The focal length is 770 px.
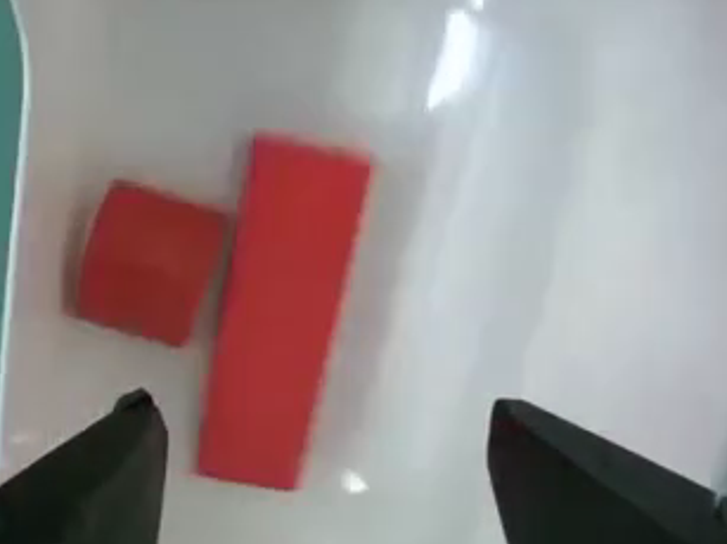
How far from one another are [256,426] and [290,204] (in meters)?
0.06

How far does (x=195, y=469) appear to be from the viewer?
194 millimetres

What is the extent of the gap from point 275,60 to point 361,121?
0.03 metres

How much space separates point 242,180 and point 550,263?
8.2 cm

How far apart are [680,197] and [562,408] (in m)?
0.06

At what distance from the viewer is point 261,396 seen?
0.18 m

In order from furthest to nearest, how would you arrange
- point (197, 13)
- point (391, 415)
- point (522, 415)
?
point (391, 415), point (197, 13), point (522, 415)

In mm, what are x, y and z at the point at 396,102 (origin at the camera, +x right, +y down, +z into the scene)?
(7, -41, 189)

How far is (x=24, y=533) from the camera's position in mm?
62

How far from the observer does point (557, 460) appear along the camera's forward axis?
0.09m

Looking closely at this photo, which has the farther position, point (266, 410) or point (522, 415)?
point (266, 410)

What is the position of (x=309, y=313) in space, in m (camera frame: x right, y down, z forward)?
(-0.013, 0.010, 0.181)

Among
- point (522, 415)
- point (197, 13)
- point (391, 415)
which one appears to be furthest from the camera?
point (391, 415)

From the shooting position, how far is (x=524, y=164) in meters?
0.20

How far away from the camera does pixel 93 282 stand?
6.67 inches

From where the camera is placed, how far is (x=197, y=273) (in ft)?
0.57

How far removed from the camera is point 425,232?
198mm

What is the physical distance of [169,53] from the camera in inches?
7.00

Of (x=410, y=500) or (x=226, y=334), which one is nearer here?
(x=226, y=334)

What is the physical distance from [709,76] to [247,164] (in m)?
0.12

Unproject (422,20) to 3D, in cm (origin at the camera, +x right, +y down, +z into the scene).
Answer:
(1.3, -6.0, 18.7)

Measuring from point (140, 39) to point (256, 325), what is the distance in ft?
0.24
